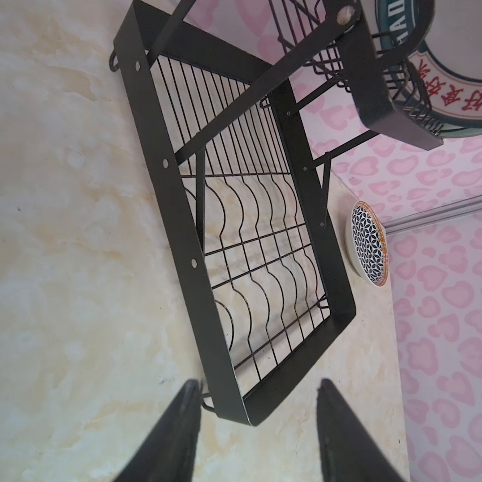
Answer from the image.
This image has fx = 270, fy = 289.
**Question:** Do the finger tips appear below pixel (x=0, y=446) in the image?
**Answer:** No

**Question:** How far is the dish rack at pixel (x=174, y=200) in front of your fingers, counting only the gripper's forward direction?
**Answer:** 7.4 inches

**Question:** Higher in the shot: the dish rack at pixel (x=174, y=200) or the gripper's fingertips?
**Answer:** The dish rack at pixel (x=174, y=200)

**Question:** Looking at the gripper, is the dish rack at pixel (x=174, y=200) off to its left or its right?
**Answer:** Left

